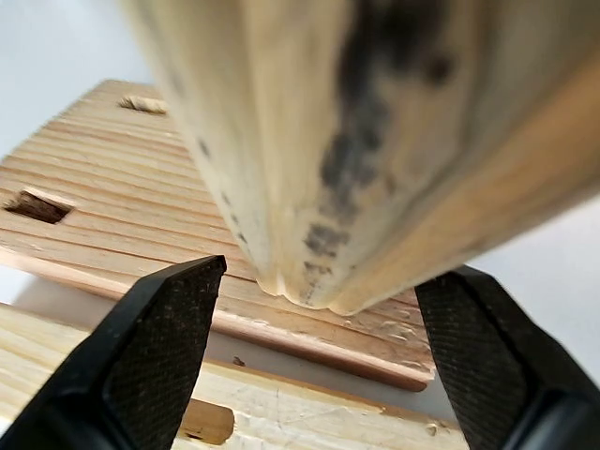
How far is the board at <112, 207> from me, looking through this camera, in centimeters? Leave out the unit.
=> 12.9
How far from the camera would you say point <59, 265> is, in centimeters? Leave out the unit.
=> 11.4
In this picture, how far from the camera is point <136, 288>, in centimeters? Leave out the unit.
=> 6.7
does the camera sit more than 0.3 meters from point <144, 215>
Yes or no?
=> no
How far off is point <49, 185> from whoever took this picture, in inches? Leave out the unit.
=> 5.4
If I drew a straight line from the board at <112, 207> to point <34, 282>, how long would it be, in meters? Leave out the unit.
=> 0.050
